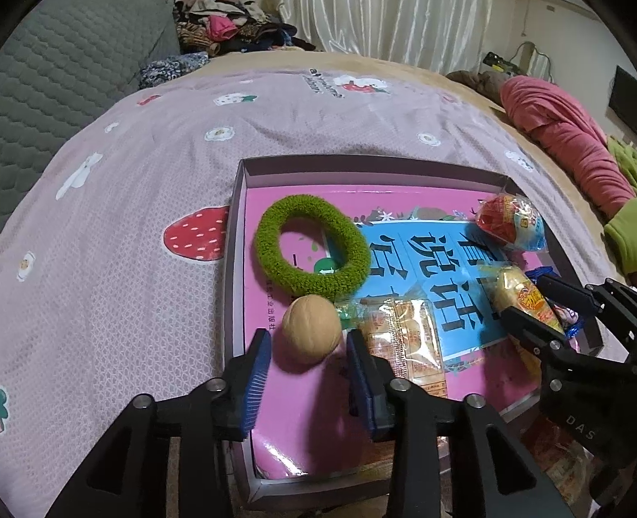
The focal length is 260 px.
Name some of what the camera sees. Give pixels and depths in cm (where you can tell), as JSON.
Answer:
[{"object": "round tan walnut", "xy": [312, 328], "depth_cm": 11.6}, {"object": "fuzzy green hair ring", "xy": [311, 247]}, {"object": "mauve strawberry-print bedspread", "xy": [150, 173], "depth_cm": 21.8}]

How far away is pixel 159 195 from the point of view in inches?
7.83

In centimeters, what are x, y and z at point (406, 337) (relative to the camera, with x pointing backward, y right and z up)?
(-11.4, 4.3, -3.8)

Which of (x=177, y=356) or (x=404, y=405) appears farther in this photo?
(x=177, y=356)

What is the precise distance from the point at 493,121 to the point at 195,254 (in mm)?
711

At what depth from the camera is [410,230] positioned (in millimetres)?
198

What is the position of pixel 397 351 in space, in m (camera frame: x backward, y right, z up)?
(-0.111, 0.037, -0.043)

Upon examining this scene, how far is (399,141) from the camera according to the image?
281 mm

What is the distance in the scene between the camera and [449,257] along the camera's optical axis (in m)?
0.18

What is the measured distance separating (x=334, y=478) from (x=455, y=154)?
358mm

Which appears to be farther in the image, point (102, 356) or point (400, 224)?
point (400, 224)

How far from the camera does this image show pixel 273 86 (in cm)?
40.4

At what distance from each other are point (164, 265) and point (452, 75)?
5.938 feet

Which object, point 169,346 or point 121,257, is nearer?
point 169,346

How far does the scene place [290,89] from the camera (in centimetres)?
39.5

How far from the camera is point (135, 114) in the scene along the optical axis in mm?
327

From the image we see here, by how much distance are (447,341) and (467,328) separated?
0.067 feet

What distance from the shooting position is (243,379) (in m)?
0.08
